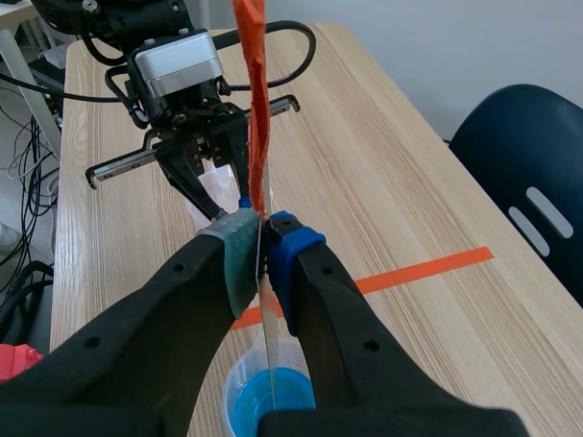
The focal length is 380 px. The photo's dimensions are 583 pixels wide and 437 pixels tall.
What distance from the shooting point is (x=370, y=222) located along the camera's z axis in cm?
52.0

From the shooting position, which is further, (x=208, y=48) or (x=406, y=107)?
(x=406, y=107)

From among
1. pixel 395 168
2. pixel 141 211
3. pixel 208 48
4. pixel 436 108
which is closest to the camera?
pixel 208 48

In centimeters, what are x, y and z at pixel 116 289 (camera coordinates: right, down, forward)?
(-20.2, 8.2, 43.6)

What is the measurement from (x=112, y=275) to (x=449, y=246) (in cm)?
43.0

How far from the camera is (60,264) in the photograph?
0.452 meters

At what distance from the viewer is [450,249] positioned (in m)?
0.499

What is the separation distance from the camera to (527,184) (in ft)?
2.180

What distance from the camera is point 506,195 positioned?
0.711 metres

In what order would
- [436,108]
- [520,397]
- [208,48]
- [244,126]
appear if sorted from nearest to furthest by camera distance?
1. [208,48]
2. [244,126]
3. [520,397]
4. [436,108]

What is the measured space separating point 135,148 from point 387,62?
77.8 centimetres

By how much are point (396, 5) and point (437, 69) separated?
19.8 centimetres

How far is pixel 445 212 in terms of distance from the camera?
0.538 metres

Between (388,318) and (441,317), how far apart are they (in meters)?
0.064

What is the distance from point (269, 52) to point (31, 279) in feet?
2.150

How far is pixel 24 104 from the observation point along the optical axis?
1.696m

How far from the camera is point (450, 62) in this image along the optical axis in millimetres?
962

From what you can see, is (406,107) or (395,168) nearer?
(395,168)

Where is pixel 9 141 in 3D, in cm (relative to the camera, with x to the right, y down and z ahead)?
(-116.8, -31.8, 156.0)

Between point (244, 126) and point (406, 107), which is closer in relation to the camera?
point (244, 126)

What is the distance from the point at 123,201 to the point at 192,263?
475 millimetres

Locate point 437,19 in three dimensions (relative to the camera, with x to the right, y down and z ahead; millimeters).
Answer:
(364, -497, 920)

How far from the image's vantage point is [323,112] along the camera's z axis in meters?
0.664
